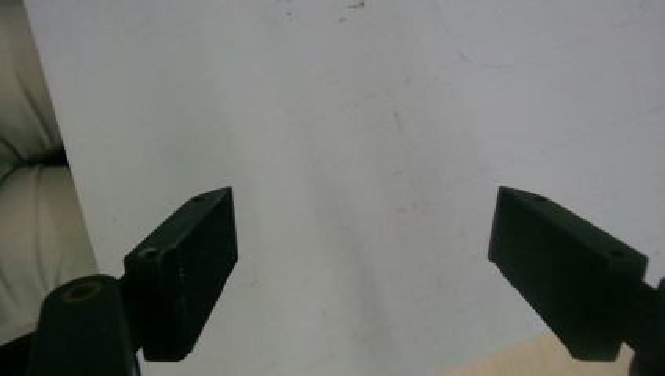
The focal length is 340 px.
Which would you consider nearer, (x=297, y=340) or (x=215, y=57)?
(x=297, y=340)

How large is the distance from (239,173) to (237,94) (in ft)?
0.193

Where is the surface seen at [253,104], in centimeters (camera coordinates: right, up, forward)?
(-5.8, 6.2, 25.1)

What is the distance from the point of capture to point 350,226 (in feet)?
0.799

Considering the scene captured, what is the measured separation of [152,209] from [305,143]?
118 millimetres

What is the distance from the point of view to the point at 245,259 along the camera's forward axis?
0.239 metres

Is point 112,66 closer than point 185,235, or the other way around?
point 185,235

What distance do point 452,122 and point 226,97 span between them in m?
0.169

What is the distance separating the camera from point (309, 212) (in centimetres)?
24.4

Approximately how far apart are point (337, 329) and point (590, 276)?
0.192 m

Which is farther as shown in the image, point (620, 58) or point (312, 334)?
point (620, 58)

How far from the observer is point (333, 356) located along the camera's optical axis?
0.767 ft

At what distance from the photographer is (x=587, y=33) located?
0.870ft

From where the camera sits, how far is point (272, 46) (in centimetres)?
25.7

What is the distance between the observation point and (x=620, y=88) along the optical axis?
261 mm

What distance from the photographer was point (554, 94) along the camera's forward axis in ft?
0.850

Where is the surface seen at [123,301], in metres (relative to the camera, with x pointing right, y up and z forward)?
(-0.038, -0.021, 0.062)
